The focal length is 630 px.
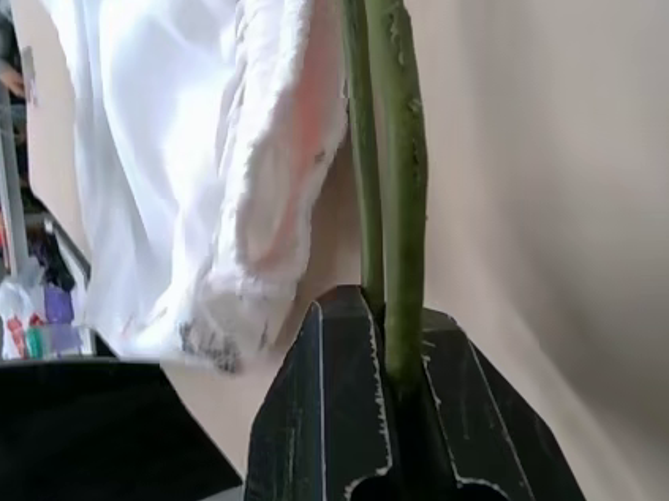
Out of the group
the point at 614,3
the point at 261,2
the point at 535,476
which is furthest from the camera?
the point at 261,2

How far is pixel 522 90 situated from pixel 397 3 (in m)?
0.060

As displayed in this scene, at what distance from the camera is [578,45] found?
0.106 metres

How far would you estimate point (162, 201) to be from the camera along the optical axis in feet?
0.880

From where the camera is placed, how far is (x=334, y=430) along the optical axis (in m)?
0.060

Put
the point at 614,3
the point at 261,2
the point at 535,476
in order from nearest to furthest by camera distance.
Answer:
the point at 535,476 < the point at 614,3 < the point at 261,2

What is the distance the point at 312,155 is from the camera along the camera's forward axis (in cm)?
16.4

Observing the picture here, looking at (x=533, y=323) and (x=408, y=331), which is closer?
(x=408, y=331)

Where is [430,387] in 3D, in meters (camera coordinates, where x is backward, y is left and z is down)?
(-0.066, -0.010, 0.015)

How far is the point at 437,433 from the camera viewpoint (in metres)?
0.062

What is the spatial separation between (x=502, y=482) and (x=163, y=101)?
0.729 feet

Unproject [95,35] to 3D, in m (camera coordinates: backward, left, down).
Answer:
(-0.322, 0.122, -0.110)

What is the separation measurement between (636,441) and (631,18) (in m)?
0.069

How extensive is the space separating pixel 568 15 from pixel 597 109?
1.7cm

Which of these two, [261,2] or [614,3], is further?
[261,2]

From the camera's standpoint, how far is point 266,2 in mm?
160

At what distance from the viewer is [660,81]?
0.312 ft

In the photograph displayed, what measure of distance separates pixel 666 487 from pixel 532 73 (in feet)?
0.248

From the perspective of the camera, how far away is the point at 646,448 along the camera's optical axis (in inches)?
4.11

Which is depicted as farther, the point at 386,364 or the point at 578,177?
the point at 578,177

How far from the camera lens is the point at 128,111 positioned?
0.277 m

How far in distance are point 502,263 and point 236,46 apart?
4.01 inches

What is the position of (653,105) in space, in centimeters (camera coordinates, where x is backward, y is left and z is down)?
(-9.6, -4.9, -2.2)
